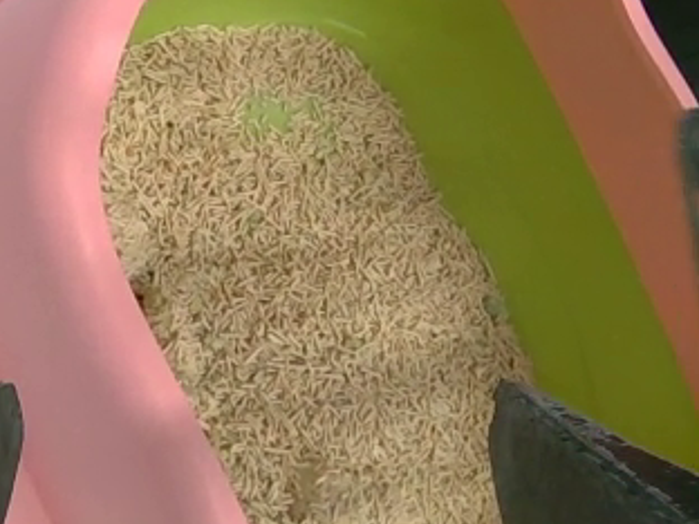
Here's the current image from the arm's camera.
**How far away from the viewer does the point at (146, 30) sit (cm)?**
33.6

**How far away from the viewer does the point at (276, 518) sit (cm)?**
31.5

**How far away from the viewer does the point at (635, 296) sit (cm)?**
38.4

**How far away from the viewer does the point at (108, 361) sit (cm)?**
18.5

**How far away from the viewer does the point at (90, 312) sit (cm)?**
18.4

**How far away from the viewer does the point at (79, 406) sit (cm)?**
19.5

